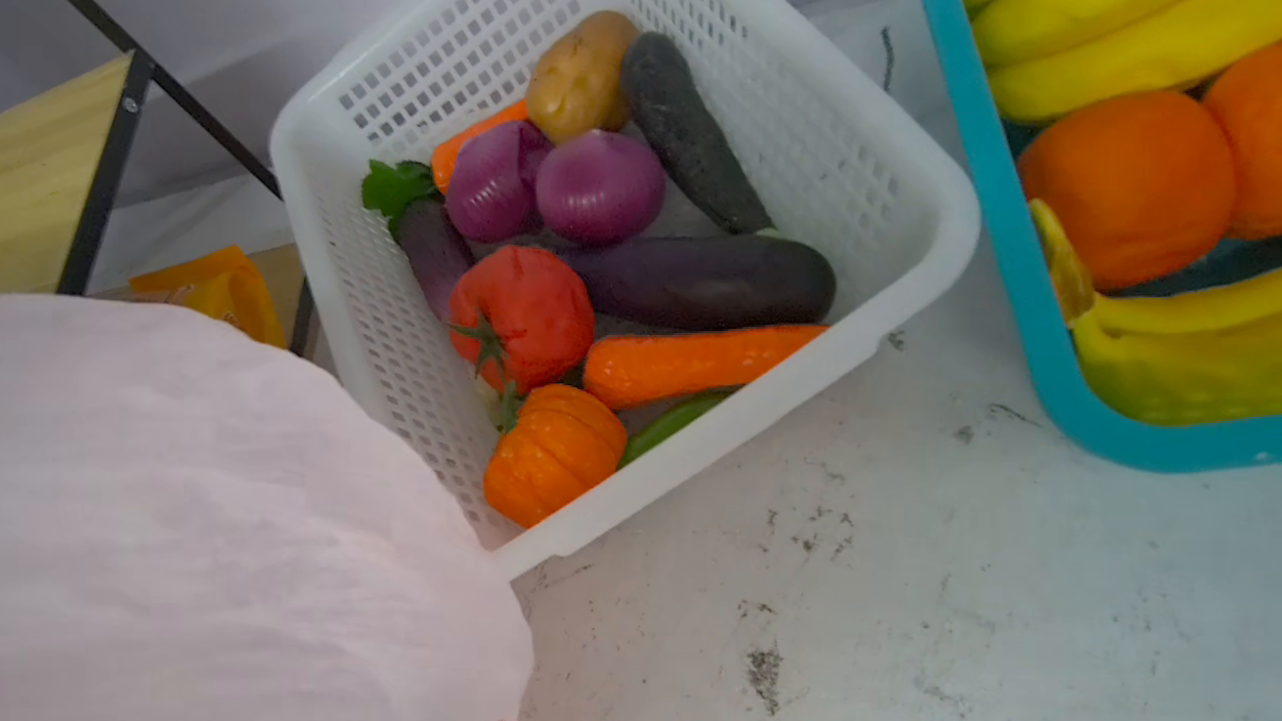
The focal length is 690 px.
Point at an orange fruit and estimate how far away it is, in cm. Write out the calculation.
Position in the image: (1125, 167)
Edges: (1086, 107), (1190, 263)
Size in pixels = sqrt((1190 - 1086)^2 + (263 - 107)^2) = 187 px
True size ≈ 7.1 cm
Depth = focal length * true size / size in pixels = 690 * 7.1 / 187 = 26.2 cm
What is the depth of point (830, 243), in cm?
34.1
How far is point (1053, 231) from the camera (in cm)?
24.6
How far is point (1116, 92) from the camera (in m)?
0.289
